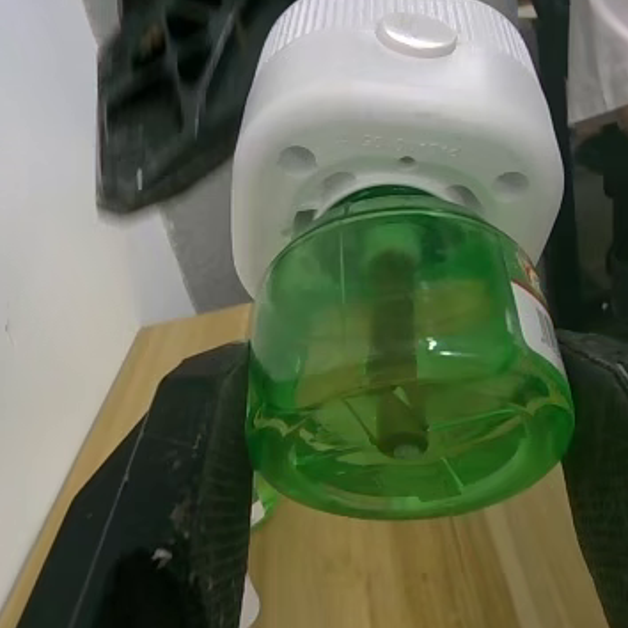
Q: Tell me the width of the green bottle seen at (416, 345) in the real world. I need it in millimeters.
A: Probably around 38 millimeters.
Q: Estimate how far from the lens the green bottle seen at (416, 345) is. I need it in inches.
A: About 3.1 inches.
